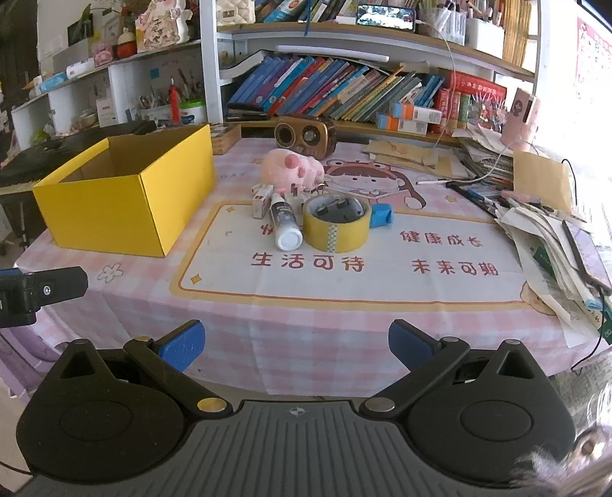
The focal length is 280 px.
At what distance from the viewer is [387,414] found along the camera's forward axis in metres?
0.053

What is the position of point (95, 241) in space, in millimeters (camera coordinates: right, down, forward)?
(-292, -18, 342)

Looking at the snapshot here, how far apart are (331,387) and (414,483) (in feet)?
1.088

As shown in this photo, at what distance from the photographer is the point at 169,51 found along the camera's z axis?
2.514 feet

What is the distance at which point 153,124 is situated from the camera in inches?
30.02

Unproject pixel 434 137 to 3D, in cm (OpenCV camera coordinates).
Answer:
(39.3, -32.9, 69.0)

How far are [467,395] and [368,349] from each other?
239 mm

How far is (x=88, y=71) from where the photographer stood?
0.683 meters

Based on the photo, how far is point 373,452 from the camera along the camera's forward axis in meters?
0.042

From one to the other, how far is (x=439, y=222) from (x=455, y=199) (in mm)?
113

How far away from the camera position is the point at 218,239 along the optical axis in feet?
1.240

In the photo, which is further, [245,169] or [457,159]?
[457,159]

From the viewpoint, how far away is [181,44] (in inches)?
24.36

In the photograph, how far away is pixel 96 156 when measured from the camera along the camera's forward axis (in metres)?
0.431

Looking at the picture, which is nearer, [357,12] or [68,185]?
[68,185]

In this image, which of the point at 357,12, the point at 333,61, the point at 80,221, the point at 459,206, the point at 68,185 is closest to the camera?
the point at 68,185

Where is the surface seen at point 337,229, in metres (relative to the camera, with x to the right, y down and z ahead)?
(0.050, -0.029, 0.336)

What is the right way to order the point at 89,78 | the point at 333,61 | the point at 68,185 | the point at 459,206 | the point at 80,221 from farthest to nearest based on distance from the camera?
the point at 89,78
the point at 333,61
the point at 459,206
the point at 80,221
the point at 68,185

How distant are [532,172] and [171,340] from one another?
0.718 m

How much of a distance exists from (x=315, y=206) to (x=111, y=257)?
0.299 m

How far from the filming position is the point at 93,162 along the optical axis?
1.394ft

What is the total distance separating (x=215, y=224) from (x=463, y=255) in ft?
1.182

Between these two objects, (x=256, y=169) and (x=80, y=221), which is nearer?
(x=80, y=221)
